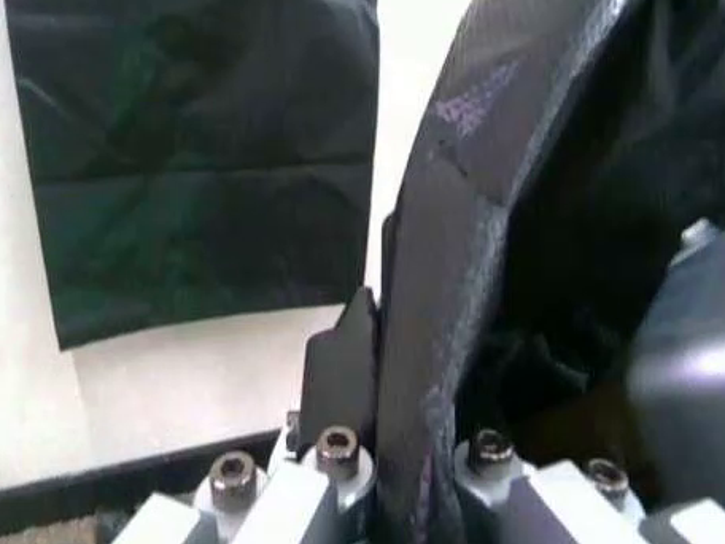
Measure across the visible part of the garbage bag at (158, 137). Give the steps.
Actual size ≈ 30.5 cm
Edge pixels: (26, 142), (374, 130)
Size in pixels = √((374 − 26)² + (142 − 130)²) = 348 px
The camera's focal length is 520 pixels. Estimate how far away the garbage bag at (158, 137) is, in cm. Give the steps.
Distance = focal length × actual size ÷ size in pixels = 520 × 30.5 ÷ 348 = 45.6 cm
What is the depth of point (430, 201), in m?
0.096
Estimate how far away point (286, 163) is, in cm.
49.2
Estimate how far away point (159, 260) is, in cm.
47.9
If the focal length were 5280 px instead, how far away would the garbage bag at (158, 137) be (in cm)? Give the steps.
Distance = focal length × actual size ÷ size in pixels = 5280 × 30.5 ÷ 348 = 462.8 cm
